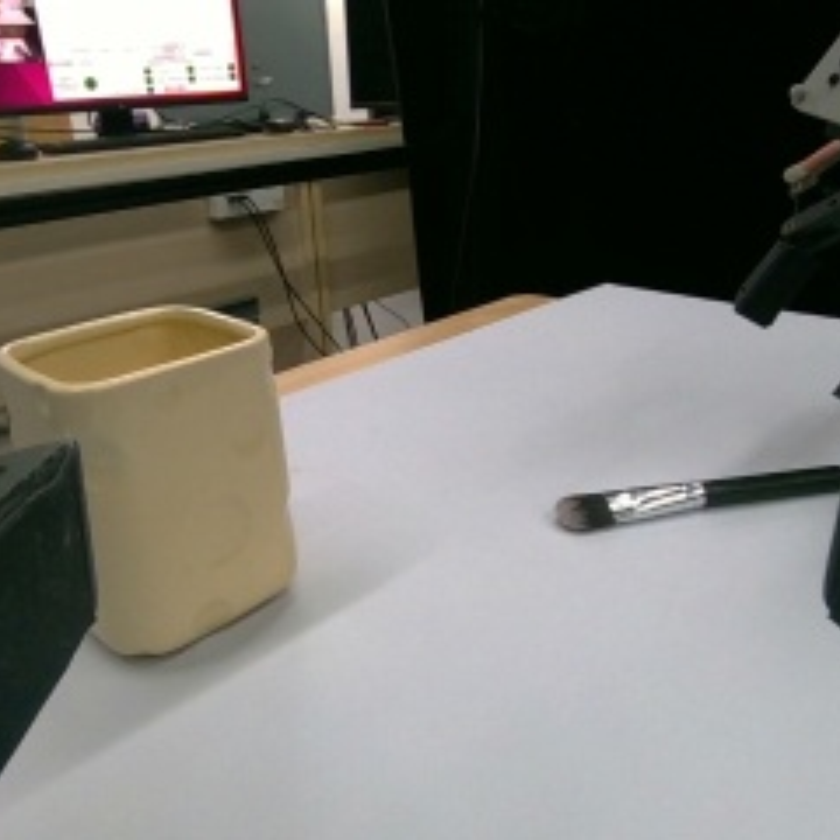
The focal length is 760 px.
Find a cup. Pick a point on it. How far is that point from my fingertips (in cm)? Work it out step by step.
Where the fingertips would meet: at (440, 470), depth ≈ 11.4 cm
Cup: at (145, 383), depth ≈ 23.9 cm
Ahead = object depth - fingertip depth = 23.9 - 11.4 = 12.5 cm
Right of the fingertips ≈ -8.2 cm
Down from the fingertips ≈ -1.9 cm
Total distance = sqrt(ahead^2 + right^2 + down^2) = sqrt(12.5^2 + (-8.2)^2 + (-1.9)^2) = 15.1 cm
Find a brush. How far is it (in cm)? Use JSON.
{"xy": [589, 512], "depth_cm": 34.0}
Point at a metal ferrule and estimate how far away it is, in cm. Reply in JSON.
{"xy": [638, 502], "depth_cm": 34.5}
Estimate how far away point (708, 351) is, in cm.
54.6
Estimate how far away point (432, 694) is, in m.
0.254
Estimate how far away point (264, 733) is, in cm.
24.4
